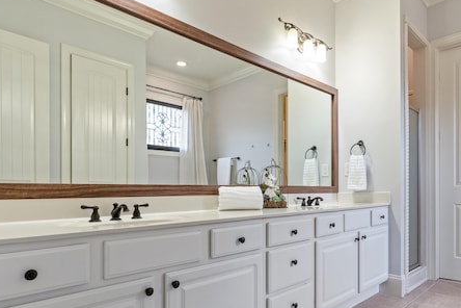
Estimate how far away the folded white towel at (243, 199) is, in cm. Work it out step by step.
Edge pixels: (217, 198), (263, 198)
Actual size ≈ 27.6 cm
Size in pixels = 263 - 217 = 46 px
Focal length ≈ 310 px
Distance = focal length * actual size / size in pixels = 310 * 27.6 / 46 = 186.0 cm
